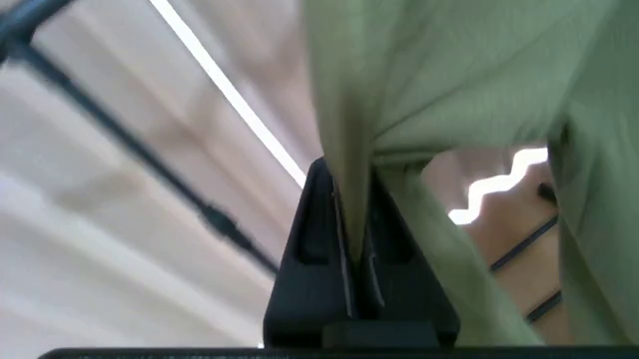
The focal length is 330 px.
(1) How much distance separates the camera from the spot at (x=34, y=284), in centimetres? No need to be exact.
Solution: Maybe 64 centimetres.
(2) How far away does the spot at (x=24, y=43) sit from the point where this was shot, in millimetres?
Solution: I'd estimate 286 millimetres.
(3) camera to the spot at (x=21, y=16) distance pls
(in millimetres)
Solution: Roughly 274 millimetres from the viewpoint.
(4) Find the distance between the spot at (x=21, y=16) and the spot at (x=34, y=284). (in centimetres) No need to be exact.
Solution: Approximately 59 centimetres.
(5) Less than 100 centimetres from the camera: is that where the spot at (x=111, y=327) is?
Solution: Yes.
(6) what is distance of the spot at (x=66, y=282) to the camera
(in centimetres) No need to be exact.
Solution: Its depth is about 66 centimetres.
